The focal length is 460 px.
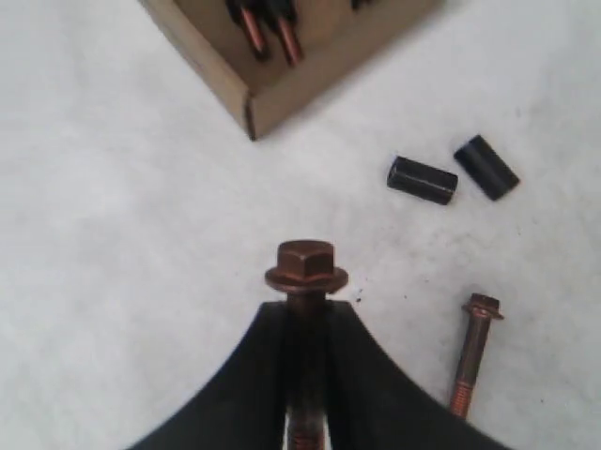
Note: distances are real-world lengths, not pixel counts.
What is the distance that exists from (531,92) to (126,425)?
1.004 feet

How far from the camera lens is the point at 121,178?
0.266 metres

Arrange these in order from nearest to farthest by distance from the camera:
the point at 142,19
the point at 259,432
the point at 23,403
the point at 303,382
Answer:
the point at 259,432 → the point at 303,382 → the point at 23,403 → the point at 142,19

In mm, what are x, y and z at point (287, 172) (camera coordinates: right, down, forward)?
(-8, -19, 275)

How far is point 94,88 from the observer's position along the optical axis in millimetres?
279

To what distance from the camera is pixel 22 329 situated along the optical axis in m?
0.240

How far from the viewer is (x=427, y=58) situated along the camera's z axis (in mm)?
303

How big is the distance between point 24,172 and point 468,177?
25.7cm

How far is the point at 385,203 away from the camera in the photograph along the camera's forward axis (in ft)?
0.900

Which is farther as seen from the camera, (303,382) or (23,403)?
(23,403)

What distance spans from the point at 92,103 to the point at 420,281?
0.714 ft

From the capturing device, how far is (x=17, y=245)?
251mm

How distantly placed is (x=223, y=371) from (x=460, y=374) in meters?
0.193

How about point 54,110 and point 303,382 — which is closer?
point 303,382

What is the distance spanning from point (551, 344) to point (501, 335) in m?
0.028

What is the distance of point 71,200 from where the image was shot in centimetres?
26.0

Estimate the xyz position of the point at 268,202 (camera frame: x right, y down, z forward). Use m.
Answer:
(-0.019, -0.001, 0.269)

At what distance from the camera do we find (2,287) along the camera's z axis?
0.803 ft

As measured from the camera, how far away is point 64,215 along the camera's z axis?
25.8cm

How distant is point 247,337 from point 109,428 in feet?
0.586

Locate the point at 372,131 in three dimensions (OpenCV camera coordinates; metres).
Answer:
(0.044, -0.045, 0.286)

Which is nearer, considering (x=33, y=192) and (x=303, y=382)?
(x=303, y=382)

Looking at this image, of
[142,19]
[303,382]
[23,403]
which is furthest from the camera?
[142,19]
